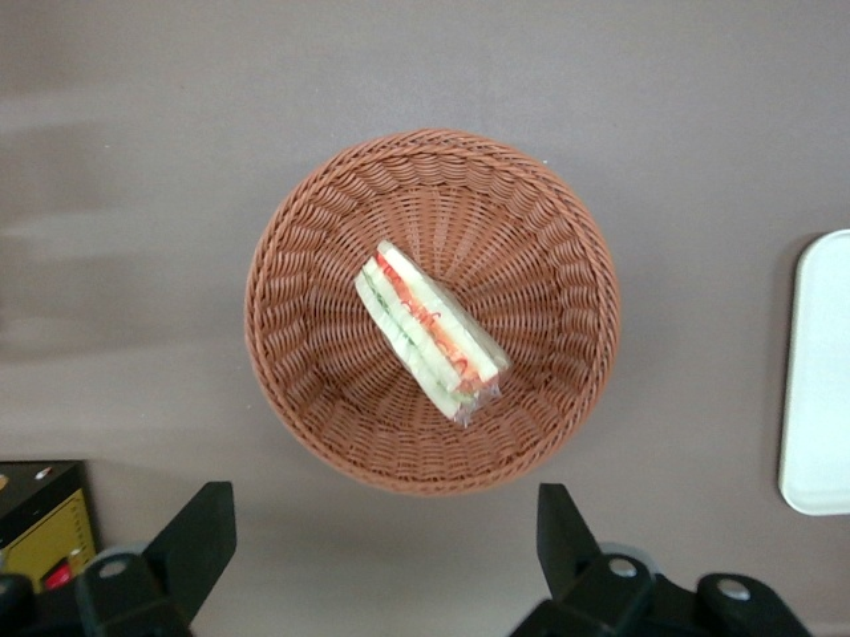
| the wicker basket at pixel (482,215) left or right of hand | Right |
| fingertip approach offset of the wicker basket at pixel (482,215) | 0.277 metres |
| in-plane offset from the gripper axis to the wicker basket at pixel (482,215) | 0.058 metres right; 0.098 metres up |
